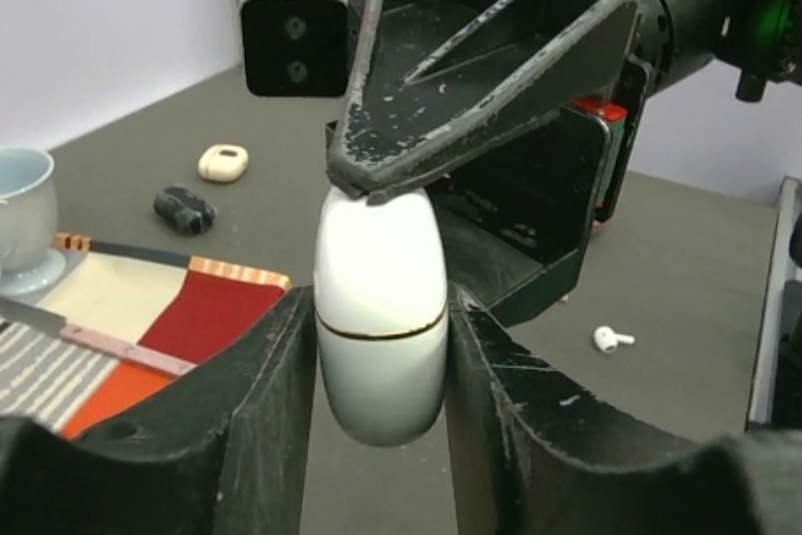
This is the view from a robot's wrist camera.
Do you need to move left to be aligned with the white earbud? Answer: no
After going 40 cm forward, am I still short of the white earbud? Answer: no
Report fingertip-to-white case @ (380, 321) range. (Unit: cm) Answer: 3.8
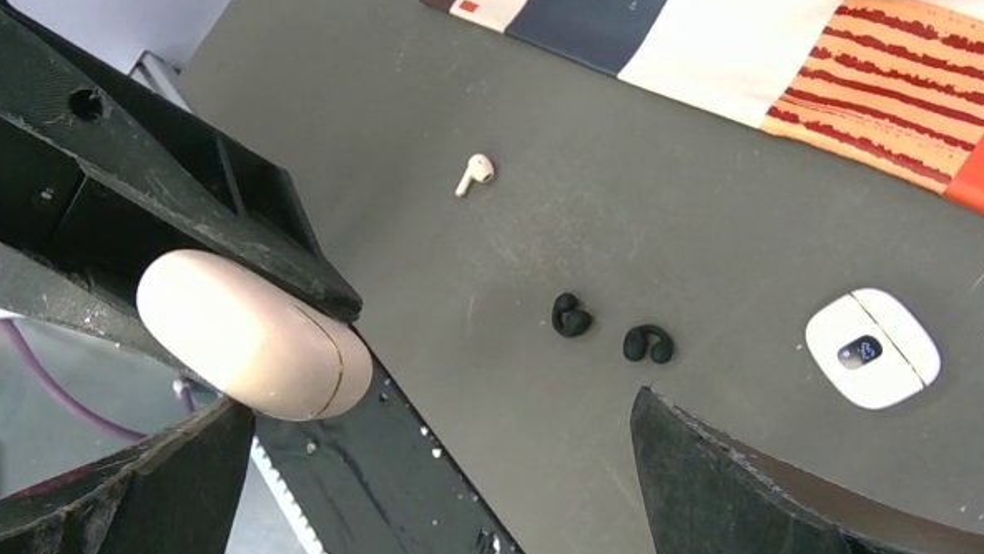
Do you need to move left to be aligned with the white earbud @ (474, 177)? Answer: no
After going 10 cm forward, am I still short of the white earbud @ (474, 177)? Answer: yes
